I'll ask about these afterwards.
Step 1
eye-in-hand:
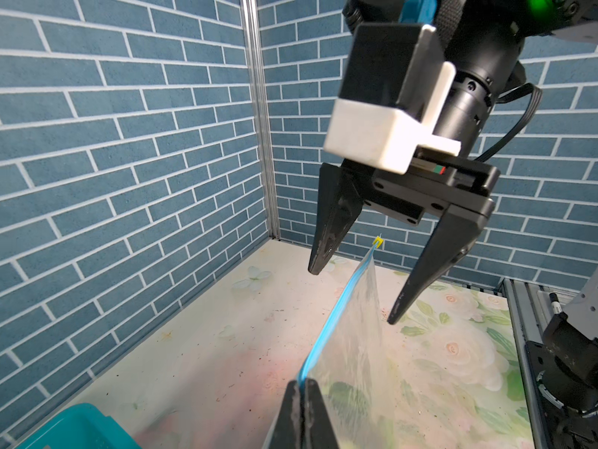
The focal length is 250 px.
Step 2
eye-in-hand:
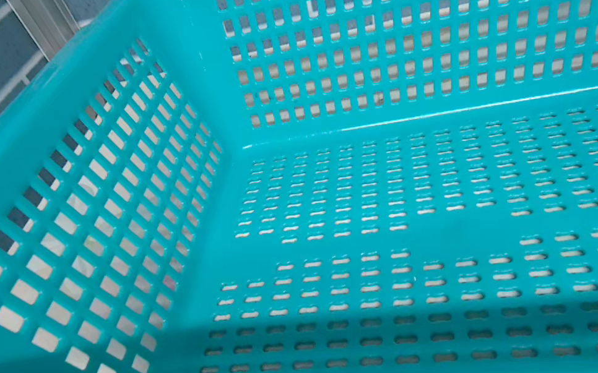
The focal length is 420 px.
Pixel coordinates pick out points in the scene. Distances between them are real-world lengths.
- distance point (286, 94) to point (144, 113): 0.093 metres
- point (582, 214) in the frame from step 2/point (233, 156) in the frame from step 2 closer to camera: point (582, 214) in the frame from step 2
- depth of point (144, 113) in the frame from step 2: 0.240 metres
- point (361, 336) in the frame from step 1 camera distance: 0.145 metres
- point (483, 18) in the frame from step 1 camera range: 0.161 metres
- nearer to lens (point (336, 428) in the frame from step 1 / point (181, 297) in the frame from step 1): point (336, 428) in the frame from step 1
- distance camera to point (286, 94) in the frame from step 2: 0.292 metres
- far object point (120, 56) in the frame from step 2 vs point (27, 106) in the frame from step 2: point (120, 56) in the frame from step 2
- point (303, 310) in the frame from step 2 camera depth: 0.199 metres
